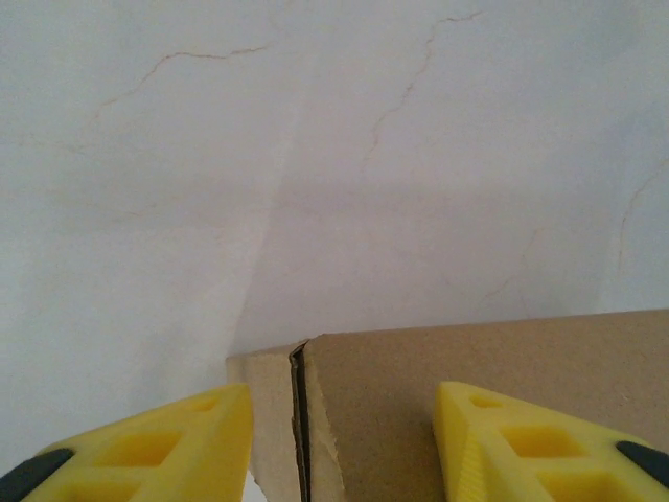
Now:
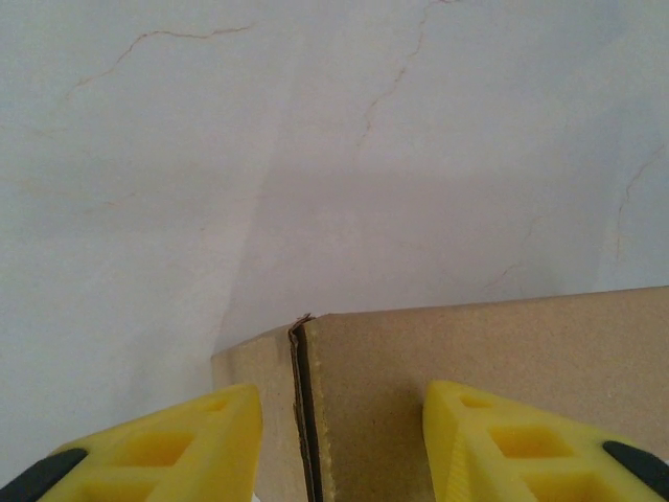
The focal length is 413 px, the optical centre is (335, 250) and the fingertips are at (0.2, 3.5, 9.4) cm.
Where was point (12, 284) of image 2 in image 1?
[41, 287]
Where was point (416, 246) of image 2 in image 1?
[419, 256]
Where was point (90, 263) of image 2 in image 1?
[113, 268]
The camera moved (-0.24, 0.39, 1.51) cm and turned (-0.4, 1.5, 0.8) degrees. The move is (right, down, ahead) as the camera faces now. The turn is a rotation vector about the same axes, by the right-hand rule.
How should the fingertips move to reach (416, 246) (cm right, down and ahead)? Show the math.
Same point in image 1: (419, 256)
Lens distortion: small
Without the rotation = (419, 256) rotated by (0.4, -1.5, -0.8) degrees = (408, 252)
Shift in x = 408 − 416 = -8 px, too small to triangulate
Estimated depth ≈ 29.6 cm
Right of the camera = (x − centre x) × depth ÷ focal length = (416 − 335) × 29.6 ÷ 413 = 5.8 cm
Down from the camera = (y − centre y) × depth ÷ focal length = (246 − 250) × 29.6 ÷ 413 = -0.3 cm
Offset = (right, down, depth) − fingertips = (5.8, -0.3, 29.6) − (0.2, 3.5, 9.4) = (5.6, -3.8, 20.2) cm
Is that point where the fingertips would close? no
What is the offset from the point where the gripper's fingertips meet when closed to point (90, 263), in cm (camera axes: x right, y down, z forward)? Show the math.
Same point in image 1: (113, 268)
Lens distortion: small
Without the rotation = (113, 268) rotated by (0.4, -1.5, -0.8) degrees = (99, 269)
Shift in x = 99 − 90 = 9 px, too small to triangulate
Estimated depth ≈ 21.7 cm
Right of the camera = (x − centre x) × depth ÷ focal length = (90 − 335) × 21.7 ÷ 413 = -12.9 cm
Down from the camera = (y − centre y) × depth ÷ focal length = (263 − 250) × 21.7 ÷ 413 = 0.7 cm
Offset = (right, down, depth) − fingertips = (-12.9, 0.7, 21.7) − (0.2, 3.5, 9.4) = (-13.1, -2.8, 12.3) cm
Is that point where the fingertips would close? no
